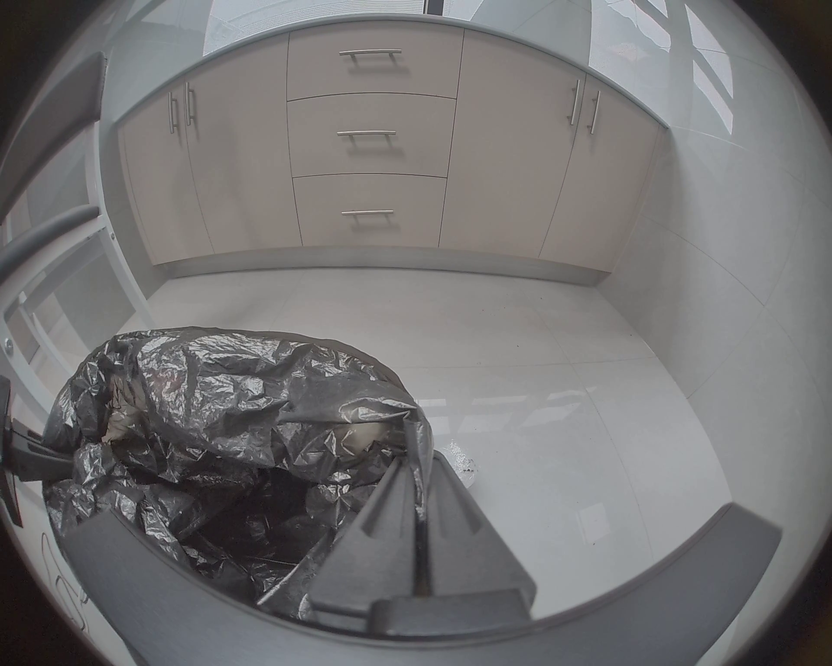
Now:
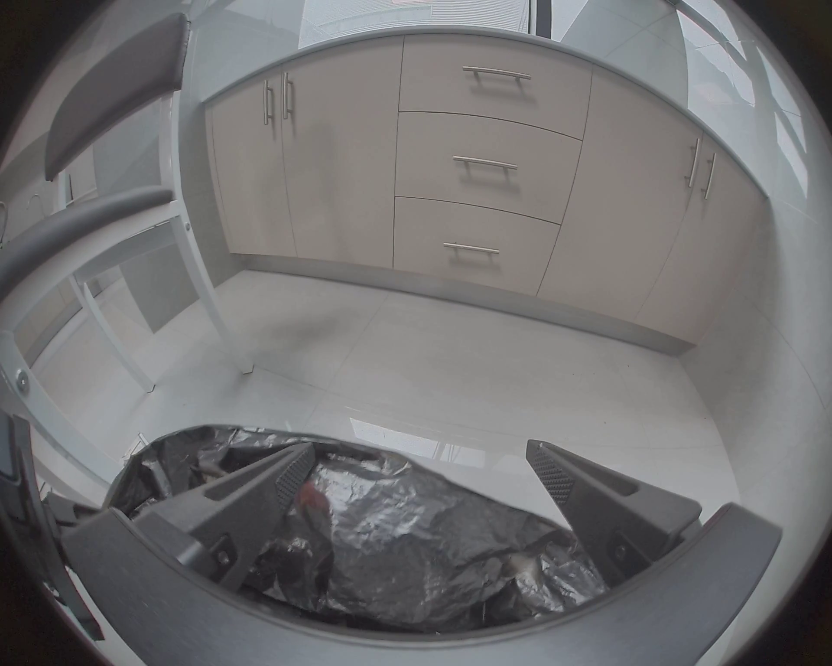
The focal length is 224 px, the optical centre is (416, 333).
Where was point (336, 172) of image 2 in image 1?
[238, 166]
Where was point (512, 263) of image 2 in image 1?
[409, 221]
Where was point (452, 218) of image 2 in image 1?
[346, 188]
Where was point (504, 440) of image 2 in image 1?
[415, 373]
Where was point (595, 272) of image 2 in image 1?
[489, 217]
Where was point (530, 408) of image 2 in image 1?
[440, 343]
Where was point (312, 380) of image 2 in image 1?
hidden
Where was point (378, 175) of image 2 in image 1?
[275, 161]
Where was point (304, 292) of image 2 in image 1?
[226, 286]
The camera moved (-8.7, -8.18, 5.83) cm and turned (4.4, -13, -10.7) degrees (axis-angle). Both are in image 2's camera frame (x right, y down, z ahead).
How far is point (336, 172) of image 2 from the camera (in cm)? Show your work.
In image 1: (238, 166)
Lens distortion: too large to triangulate
Estimated depth: about 53.4 cm
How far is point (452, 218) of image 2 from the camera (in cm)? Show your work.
In image 1: (346, 188)
Lens distortion: too large to triangulate
Estimated depth: about 55.5 cm
